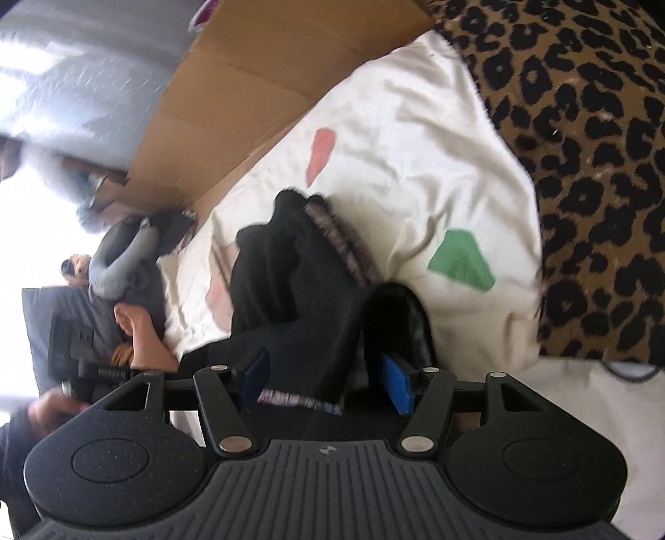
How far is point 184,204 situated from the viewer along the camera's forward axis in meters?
0.802

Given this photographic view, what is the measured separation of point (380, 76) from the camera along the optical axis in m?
0.274

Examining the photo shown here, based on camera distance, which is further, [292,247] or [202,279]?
[202,279]

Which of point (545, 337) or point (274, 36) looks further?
point (274, 36)

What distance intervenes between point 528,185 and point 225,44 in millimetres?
365

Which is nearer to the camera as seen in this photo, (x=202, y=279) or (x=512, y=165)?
(x=512, y=165)

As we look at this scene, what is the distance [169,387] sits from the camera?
0.080 meters

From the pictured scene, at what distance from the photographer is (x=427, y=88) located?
0.766ft

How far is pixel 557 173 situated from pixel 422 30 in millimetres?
274

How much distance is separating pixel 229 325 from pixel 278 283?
17.6 centimetres

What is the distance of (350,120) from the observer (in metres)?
0.317

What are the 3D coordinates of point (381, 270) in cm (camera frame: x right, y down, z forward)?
(4.3, -1.0, 25.6)

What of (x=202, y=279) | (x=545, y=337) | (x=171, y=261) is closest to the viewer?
(x=545, y=337)

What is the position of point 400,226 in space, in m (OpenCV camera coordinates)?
(0.059, -0.046, 0.248)

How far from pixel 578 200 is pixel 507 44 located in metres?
0.100

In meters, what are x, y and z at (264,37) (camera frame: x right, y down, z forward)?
(-0.078, -0.295, 0.279)

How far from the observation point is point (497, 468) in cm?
4.5

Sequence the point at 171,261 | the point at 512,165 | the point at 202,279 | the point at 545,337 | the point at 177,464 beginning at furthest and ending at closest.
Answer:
the point at 171,261 → the point at 202,279 → the point at 512,165 → the point at 545,337 → the point at 177,464

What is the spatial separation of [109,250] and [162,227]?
21.5cm

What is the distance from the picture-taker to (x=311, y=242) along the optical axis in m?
0.267

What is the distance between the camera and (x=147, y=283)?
66.8 cm

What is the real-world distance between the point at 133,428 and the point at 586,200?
0.685ft

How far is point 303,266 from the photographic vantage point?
28.7cm
